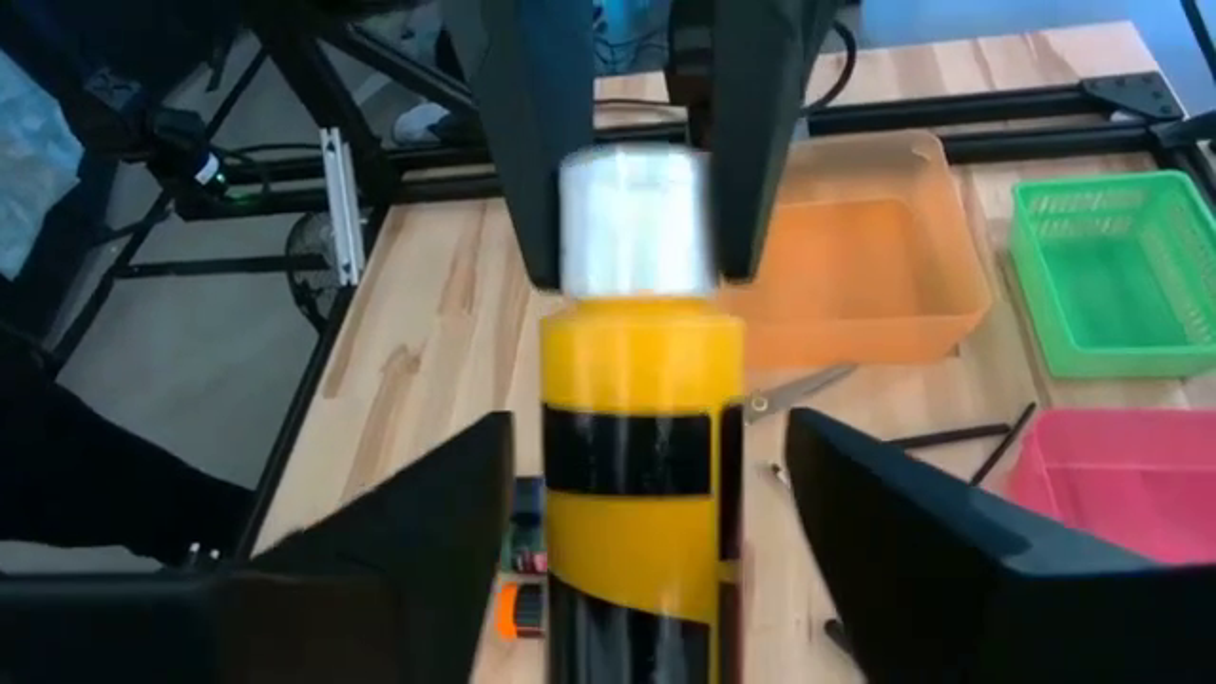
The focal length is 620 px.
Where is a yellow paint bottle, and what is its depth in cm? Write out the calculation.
Position in the image: (639, 348)
Opposite edges: (544, 414), (740, 414)
Apparent size = 740 - 544 = 196 px
Real size ≈ 3.0 cm
Distance = focal length · real size / apparent size = 620 · 3.0 / 196 = 9.5 cm
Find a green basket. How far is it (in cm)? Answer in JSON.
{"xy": [1112, 230], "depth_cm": 47.9}
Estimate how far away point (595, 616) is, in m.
0.092
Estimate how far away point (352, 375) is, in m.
0.564
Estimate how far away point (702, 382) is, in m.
0.090
